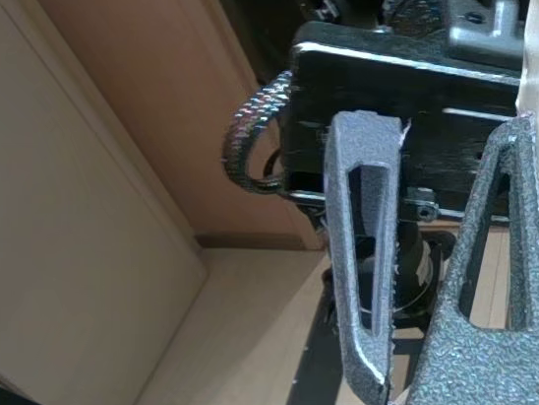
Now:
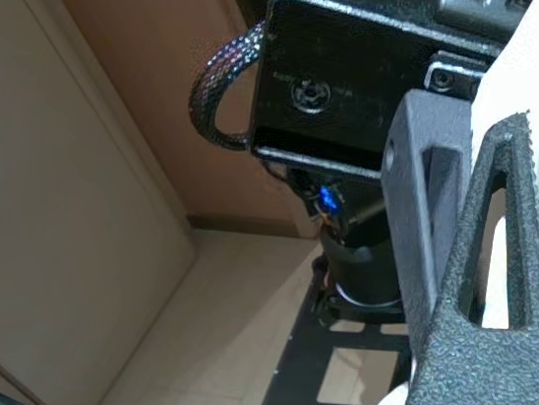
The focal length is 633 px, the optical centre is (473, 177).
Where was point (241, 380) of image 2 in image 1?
[258, 393]
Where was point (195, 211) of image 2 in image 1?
[203, 230]
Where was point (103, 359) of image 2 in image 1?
[122, 380]
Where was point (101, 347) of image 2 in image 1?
[119, 369]
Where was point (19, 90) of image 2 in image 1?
[24, 122]
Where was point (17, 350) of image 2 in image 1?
[38, 376]
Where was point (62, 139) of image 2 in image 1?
[68, 167]
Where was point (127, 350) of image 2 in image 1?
[144, 370]
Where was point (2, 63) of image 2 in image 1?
[6, 97]
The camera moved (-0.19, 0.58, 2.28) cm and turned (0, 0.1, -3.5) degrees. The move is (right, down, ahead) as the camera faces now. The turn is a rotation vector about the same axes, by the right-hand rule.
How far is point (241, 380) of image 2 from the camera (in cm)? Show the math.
Match in image 1: (258, 393)
Lens distortion: small
Without the rotation = (258, 393) rotated by (0, -0.1, 3.5) degrees = (244, 380)
Shift in x = 244 - 241 = 3 px, too small to triangulate
Estimated depth ≈ 123.8 cm
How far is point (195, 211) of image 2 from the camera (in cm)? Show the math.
Match in image 1: (203, 230)
Lens distortion: small
Without the rotation = (203, 230) rotated by (0, -0.1, 3.5) degrees = (199, 213)
Shift in x = 199 - 195 = 4 px, too small to triangulate
Estimated depth ≈ 154.1 cm
